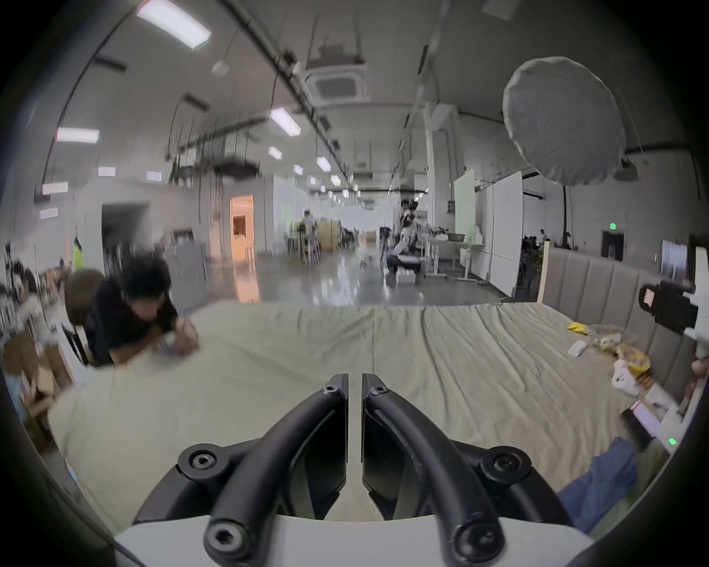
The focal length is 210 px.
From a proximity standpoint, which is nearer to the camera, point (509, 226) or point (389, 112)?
point (509, 226)

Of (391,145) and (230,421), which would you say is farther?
(391,145)

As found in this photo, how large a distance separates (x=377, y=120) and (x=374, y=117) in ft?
0.433

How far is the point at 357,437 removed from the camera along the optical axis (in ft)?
1.072

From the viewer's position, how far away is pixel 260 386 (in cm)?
44.8

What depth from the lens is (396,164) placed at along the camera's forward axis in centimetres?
683.4

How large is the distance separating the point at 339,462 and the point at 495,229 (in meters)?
3.795

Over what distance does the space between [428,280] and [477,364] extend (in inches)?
132.72

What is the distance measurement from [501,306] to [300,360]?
1.067 metres

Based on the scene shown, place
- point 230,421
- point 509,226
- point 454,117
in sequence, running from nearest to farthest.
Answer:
point 230,421 → point 509,226 → point 454,117

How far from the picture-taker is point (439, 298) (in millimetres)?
2744

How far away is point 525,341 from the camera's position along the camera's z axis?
60.7 centimetres

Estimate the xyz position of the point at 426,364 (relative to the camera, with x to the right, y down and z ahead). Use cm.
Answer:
(20.5, 22.9, 55.3)

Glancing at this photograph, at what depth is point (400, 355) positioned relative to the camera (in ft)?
1.993

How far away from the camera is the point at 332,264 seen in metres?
5.403

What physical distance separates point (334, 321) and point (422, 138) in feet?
23.702

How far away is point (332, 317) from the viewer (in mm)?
894

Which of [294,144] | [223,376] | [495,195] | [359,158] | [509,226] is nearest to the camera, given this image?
[223,376]

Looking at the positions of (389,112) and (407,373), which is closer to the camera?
(407,373)

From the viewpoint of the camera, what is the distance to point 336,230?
686.6cm

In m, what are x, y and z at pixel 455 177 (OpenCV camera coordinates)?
(2.892, -3.088, 5.097)

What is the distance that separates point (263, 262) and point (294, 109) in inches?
165.09

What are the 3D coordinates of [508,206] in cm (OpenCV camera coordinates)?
(222.4, -112.7, 237.9)
